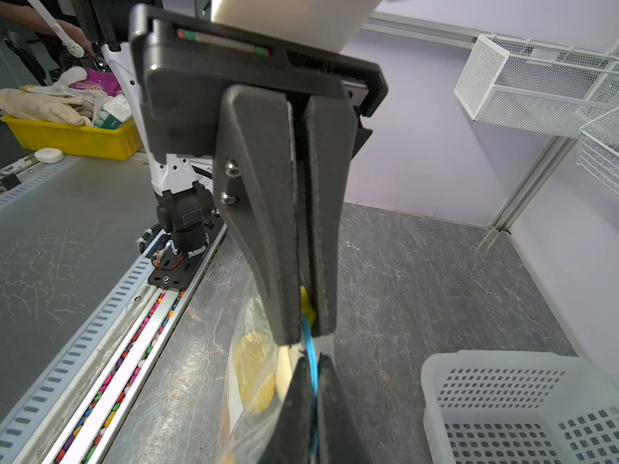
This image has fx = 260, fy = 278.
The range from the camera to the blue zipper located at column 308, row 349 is 3.6 in.
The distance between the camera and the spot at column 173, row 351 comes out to 16.0 in.
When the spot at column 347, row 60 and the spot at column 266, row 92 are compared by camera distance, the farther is the spot at column 347, row 60.
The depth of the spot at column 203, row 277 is 19.7 in.
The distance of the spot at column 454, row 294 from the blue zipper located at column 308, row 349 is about 21.5 in.
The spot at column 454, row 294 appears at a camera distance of 21.3 in.
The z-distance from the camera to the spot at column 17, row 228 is 20.8 in.
